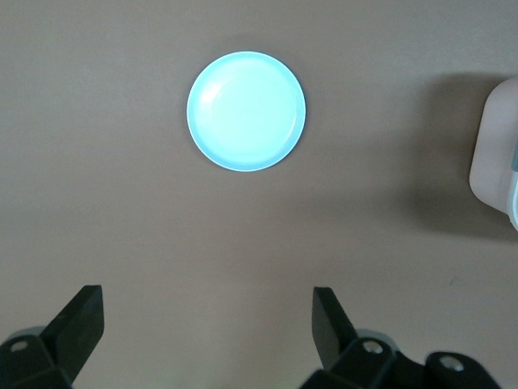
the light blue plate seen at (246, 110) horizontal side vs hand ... right
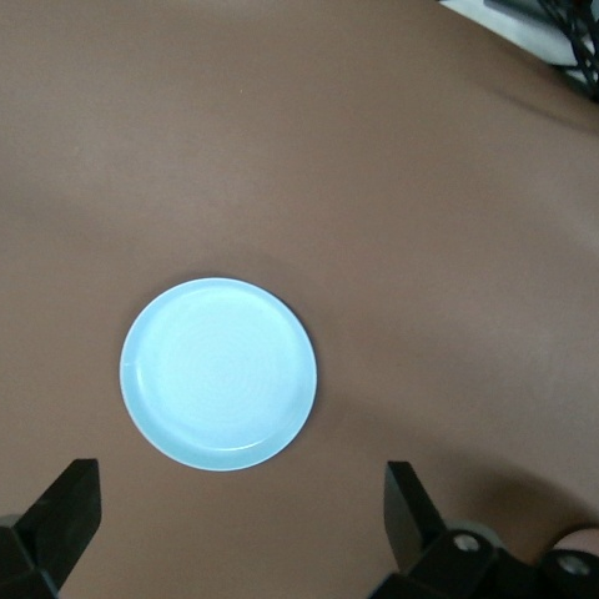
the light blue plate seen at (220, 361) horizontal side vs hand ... left
